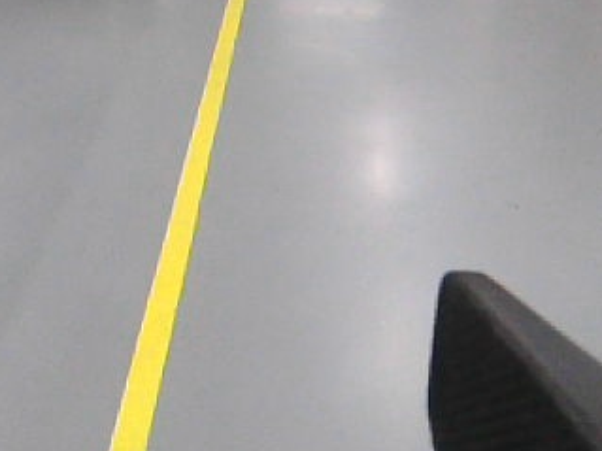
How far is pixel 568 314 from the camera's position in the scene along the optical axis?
5.361ft

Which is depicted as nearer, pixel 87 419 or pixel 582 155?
pixel 87 419

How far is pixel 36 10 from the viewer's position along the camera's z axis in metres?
2.969

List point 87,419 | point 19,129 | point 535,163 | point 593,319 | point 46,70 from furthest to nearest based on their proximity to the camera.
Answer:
point 46,70 > point 19,129 > point 535,163 > point 593,319 > point 87,419

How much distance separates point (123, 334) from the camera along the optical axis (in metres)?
1.681

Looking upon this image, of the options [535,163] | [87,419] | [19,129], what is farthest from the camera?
[19,129]

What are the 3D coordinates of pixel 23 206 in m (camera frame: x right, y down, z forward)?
(-0.602, -0.037, 1.996)

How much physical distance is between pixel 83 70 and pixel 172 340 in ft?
3.875

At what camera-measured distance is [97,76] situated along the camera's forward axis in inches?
101.26

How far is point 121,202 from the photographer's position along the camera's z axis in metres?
2.033

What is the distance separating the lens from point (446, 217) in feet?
6.108

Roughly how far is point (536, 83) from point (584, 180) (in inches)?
20.20

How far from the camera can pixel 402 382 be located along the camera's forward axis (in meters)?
1.442

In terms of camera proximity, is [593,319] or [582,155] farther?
[582,155]

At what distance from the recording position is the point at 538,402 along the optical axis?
10.1 centimetres

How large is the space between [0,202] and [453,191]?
3.172 feet

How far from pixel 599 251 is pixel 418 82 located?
78.6cm

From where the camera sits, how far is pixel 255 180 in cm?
215.8

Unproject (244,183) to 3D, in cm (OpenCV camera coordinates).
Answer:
(-12.8, -9.4, 213.8)

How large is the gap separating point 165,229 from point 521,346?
188.1 cm

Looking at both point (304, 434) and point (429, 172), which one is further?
point (429, 172)

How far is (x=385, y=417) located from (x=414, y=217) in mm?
556

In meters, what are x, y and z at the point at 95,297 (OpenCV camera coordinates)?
(-0.386, 0.136, 1.758)
